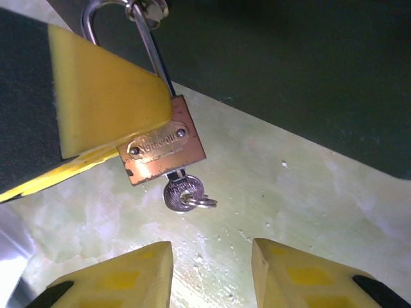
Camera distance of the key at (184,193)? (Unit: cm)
9.8 centimeters
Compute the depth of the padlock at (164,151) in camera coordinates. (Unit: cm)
9.0 centimeters
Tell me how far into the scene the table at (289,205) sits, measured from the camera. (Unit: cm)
14.1 centimeters
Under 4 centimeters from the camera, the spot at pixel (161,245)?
no
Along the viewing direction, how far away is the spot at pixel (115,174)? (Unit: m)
0.188 meters
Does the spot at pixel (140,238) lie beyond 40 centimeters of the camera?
no
